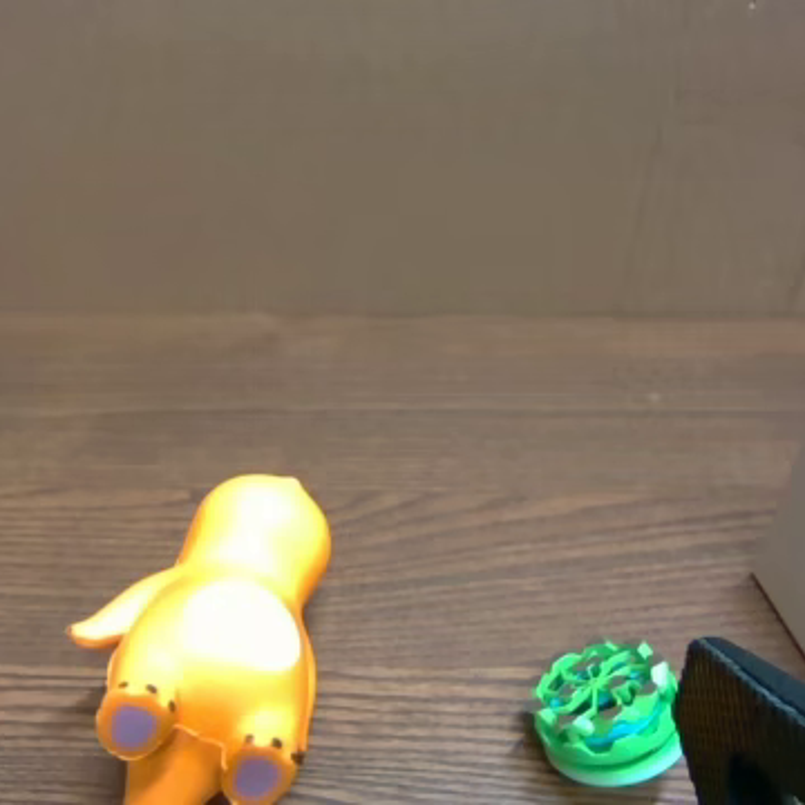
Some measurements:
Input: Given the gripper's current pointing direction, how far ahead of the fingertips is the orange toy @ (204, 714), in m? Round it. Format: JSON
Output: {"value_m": 0.08}
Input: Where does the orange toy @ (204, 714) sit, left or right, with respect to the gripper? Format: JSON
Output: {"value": "left"}
